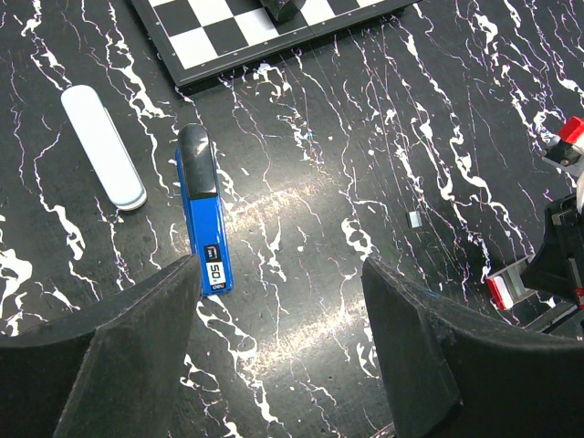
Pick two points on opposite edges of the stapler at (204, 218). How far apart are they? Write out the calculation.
Real span ≈ 14.9 cm
Endpoints: (189, 124), (217, 294)
Span in pixels = sqrt((217 - 189)^2 + (294 - 124)^2) = 172 px
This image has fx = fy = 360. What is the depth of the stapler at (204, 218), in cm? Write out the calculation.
Depth = focal length * real span / span in pixels = 360 * 14.9 / 172 = 31.2 cm
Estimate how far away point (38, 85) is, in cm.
33.1
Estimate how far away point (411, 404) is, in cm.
9.1
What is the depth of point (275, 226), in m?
0.359
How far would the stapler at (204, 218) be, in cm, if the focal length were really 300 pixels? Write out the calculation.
Depth = focal length * real span / span in pixels = 300 * 14.9 / 172 = 26.0 cm
